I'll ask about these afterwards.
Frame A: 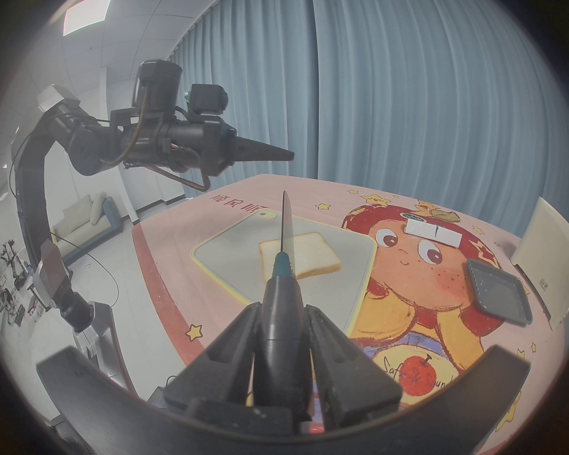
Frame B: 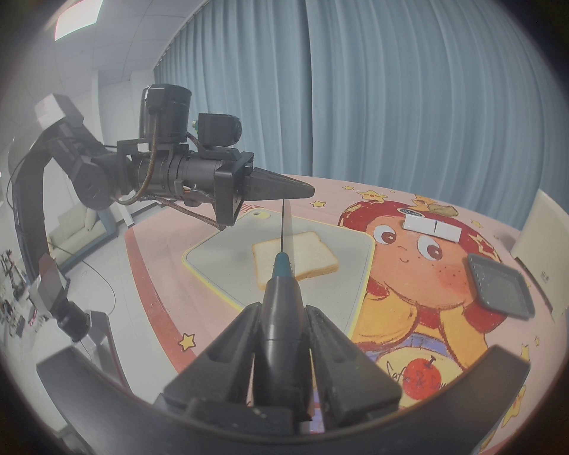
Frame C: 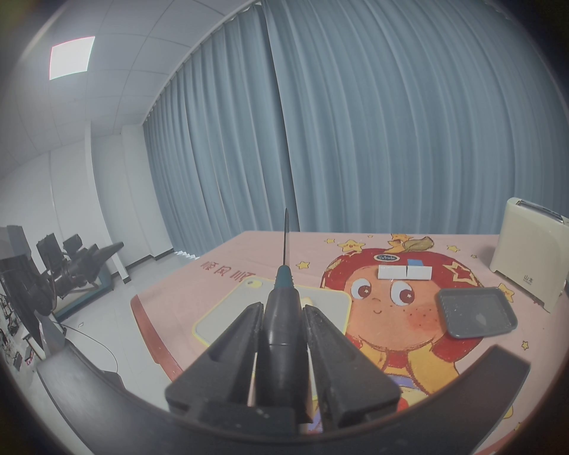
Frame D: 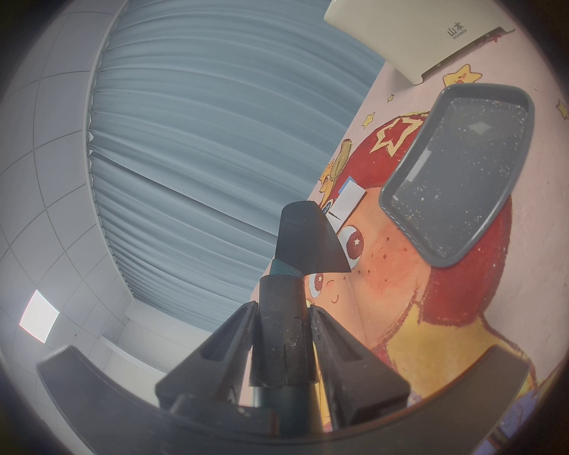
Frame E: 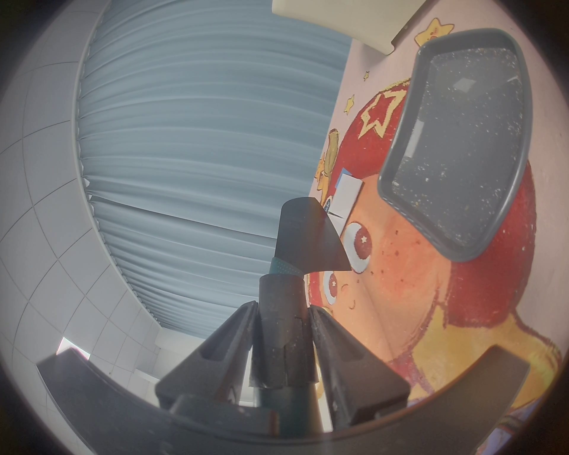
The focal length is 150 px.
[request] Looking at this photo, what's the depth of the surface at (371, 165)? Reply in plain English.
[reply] Its depth is about 16.3 cm.
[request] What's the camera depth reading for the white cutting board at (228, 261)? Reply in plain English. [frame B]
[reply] Roughly 21.0 cm.
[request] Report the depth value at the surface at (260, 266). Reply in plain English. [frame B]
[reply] Close to 18.6 cm.
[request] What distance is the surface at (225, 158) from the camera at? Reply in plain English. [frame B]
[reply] Roughly 13.4 cm from the viewpoint.
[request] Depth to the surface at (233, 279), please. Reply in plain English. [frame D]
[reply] Around 152.2 cm.
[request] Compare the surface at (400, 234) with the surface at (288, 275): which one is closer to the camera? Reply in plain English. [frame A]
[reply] Pretty sure it's the surface at (288, 275).
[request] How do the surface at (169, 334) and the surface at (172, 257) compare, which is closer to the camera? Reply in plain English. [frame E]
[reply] The surface at (172, 257) is closer.
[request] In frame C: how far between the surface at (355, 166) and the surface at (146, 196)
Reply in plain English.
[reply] roughly 354.9 cm
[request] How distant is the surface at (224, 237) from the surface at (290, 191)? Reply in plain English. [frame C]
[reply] approx 106.1 cm
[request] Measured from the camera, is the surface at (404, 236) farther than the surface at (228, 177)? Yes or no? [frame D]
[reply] no
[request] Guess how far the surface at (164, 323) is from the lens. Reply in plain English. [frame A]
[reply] Around 13.0 cm.
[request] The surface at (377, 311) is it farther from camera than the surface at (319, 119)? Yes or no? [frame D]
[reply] no
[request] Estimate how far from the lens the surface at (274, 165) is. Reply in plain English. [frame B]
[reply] 123.1 cm or so.
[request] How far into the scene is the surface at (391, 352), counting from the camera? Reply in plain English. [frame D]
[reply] Roughly 8.0 cm from the viewpoint.
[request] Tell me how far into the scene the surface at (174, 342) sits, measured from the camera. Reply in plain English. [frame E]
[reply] Roughly 236.9 cm.
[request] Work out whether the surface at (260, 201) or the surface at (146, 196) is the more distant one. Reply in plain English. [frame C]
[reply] The surface at (146, 196) is more distant.
